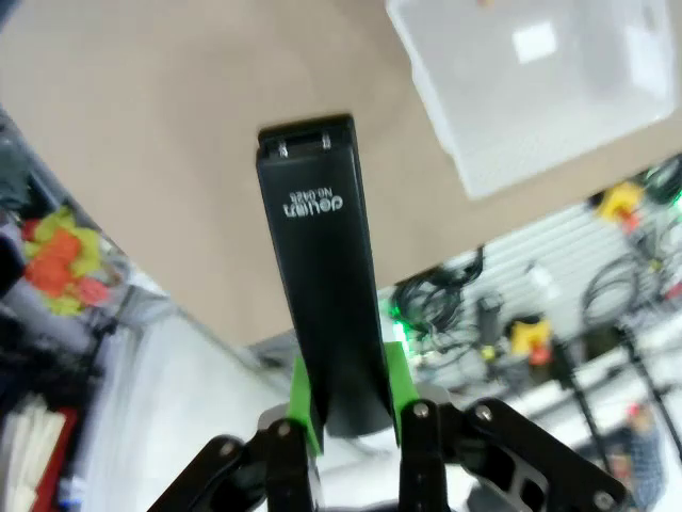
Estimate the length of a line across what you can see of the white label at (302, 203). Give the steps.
Actual span ~ 1.5 cm
Endpoints: (282, 206), (341, 198)
Span in the image = sqrt((341 - 282)**2 + (206 - 198)**2) = 60 px
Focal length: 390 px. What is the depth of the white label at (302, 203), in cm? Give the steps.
Distance = focal length * actual span / span in the image = 390 * 1.5 / 60 = 9.8 cm
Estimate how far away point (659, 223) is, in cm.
61.5
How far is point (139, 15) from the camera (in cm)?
29.4
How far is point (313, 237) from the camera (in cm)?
10.5
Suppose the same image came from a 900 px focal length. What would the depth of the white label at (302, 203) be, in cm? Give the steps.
Distance = focal length * actual span / span in the image = 900 * 1.5 / 60 = 22.5 cm
